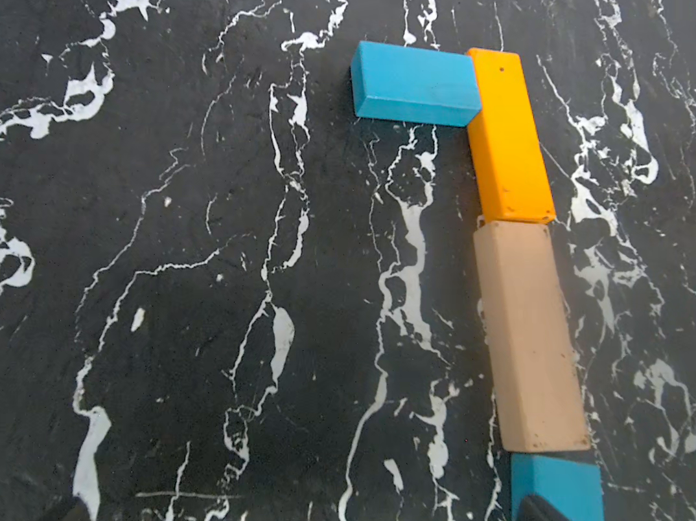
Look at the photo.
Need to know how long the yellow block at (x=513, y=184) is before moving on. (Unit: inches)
About 3.4 inches.
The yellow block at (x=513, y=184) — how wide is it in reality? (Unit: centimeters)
About 3.2 centimeters.
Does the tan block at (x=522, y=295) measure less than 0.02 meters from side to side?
Nope.
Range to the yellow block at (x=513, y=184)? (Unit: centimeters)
About 20.0 centimeters.
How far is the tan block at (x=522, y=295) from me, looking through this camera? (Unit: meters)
About 0.184 meters.
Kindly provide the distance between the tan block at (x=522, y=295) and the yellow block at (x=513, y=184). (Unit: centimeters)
About 5.0 centimeters.
